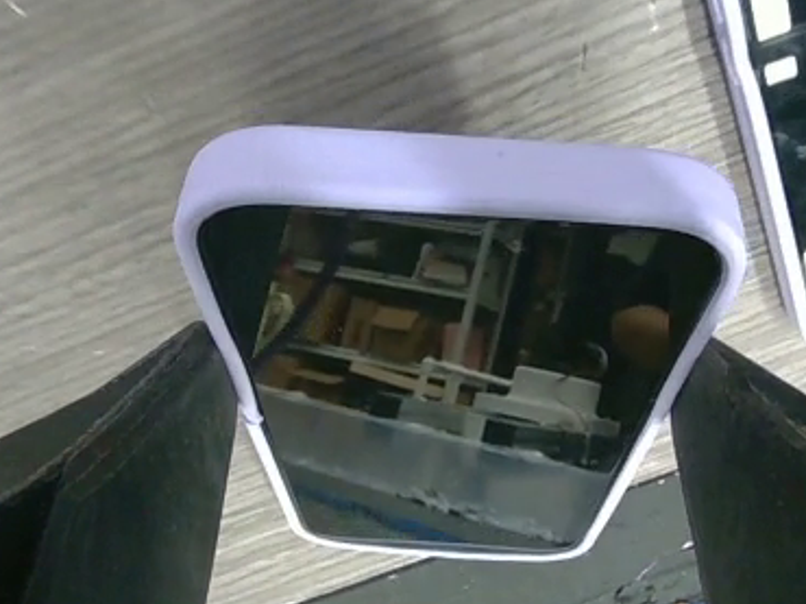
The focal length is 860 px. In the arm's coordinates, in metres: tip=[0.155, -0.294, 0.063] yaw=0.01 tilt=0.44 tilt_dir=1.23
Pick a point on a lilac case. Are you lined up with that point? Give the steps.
Lilac case: pixel (462, 334)
Going straight down, the gripper lands at: (455, 344)
Offset right in the picture ≈ -0.002 m
Offset up in the picture ≈ 0.013 m
Picture right, in the arm's axes = (cos(yaw), sin(yaw)) = (cos(0.01), sin(0.01)) = (1.000, 0.010)
Picture up, in the arm's axes = (-sin(yaw), cos(yaw)) = (-0.010, 1.000)
Move = offset right × picture right + offset up × picture up = -0.002 × (1.000, 0.010) + 0.013 × (-0.010, 1.000) = (-0.002, 0.013) m
Target = tip + move = (0.155, -0.294) + (-0.002, 0.013) = (0.153, -0.281) m
Length of the move = √((-0.002)² + 0.013²) = 0.013 m
Lined up (within 0.02 m)? 0.013 < 0.02, so yes
